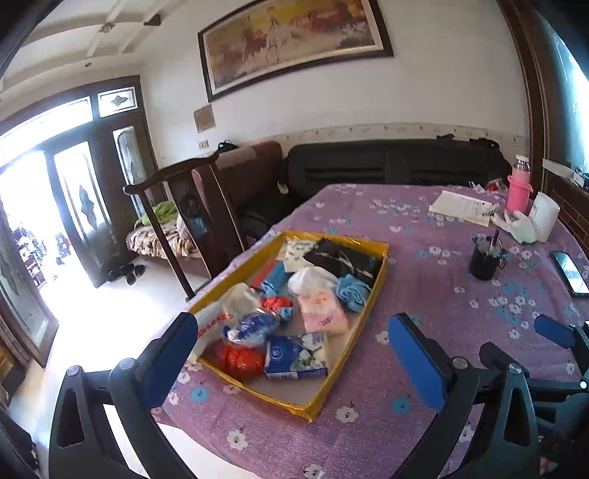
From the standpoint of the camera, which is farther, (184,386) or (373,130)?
(373,130)

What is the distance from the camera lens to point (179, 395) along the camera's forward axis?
217 millimetres

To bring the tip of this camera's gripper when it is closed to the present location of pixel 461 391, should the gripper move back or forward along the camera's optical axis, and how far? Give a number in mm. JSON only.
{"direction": "back", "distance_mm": 85}

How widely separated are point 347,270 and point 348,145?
151.3 cm

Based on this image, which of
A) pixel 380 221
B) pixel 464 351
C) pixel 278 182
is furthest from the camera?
pixel 278 182

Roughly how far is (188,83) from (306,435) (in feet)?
9.971

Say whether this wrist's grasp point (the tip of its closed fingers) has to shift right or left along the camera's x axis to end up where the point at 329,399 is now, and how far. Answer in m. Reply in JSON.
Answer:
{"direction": "right", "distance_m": 0.040}

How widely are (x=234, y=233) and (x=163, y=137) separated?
2.552m

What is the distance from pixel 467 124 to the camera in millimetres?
1171

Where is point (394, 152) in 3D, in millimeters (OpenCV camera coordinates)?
(728, -687, 1416)

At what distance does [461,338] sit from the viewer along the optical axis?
22.3 cm

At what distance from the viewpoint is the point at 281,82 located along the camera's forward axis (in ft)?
5.349

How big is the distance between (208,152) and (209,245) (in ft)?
6.351

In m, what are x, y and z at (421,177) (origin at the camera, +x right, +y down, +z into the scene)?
(0.901, -0.494, 1.356)

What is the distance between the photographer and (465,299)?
27.6 centimetres

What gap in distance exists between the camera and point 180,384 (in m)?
0.230

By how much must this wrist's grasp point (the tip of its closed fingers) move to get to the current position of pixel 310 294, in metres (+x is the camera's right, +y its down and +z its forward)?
(0.026, 0.034, 0.197)

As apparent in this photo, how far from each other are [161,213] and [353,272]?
2.425 m

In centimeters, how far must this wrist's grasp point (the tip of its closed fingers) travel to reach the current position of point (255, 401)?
16.1

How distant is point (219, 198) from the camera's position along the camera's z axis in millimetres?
1377

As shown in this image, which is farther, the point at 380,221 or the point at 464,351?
the point at 380,221

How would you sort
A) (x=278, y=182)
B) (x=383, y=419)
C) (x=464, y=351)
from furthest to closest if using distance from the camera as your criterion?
1. (x=278, y=182)
2. (x=464, y=351)
3. (x=383, y=419)

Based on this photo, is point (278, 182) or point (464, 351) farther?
point (278, 182)

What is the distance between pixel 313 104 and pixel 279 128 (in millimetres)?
402

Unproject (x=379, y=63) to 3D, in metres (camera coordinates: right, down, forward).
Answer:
(0.671, -1.436, 1.231)

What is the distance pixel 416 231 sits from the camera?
18.48 inches

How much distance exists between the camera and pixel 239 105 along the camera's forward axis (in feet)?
6.243
